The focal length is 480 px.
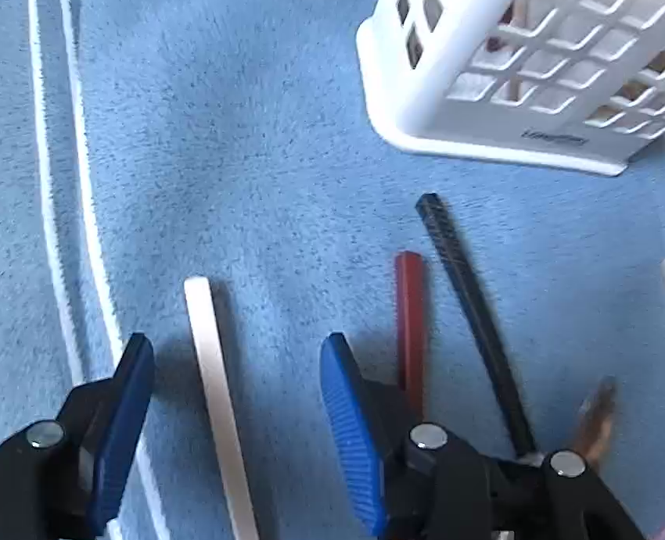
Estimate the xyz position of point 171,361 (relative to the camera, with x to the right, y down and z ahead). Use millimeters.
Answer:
(-44, 26, 128)

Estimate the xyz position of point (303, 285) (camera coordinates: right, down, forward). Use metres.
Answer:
(-0.009, 0.005, 0.147)

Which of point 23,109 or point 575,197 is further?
point 575,197

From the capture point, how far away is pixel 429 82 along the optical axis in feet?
0.459

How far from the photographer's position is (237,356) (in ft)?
0.442

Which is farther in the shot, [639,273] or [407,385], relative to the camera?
[639,273]

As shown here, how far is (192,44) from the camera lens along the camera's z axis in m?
0.156

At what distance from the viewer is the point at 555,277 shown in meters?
0.175

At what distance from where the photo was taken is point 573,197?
19.1cm

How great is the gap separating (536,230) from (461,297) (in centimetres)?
4.8

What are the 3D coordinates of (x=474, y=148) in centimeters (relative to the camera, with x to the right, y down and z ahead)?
(5.6, -4.5, 17.6)

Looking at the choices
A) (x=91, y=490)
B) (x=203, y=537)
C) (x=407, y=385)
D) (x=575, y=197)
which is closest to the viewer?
(x=91, y=490)

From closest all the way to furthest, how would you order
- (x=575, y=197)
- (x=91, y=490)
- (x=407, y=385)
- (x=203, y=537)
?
(x=91, y=490)
(x=203, y=537)
(x=407, y=385)
(x=575, y=197)

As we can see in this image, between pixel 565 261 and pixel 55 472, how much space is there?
18.4cm

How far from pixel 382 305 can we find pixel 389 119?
6.7 cm

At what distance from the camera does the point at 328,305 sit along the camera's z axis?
0.147 m

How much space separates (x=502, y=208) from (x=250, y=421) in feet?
0.391

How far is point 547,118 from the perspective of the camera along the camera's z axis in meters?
0.158

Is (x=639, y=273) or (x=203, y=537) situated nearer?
(x=203, y=537)

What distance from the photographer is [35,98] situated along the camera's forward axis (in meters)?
0.135

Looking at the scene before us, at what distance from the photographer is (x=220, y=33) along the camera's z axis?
0.527ft

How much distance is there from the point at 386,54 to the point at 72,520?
0.548 ft
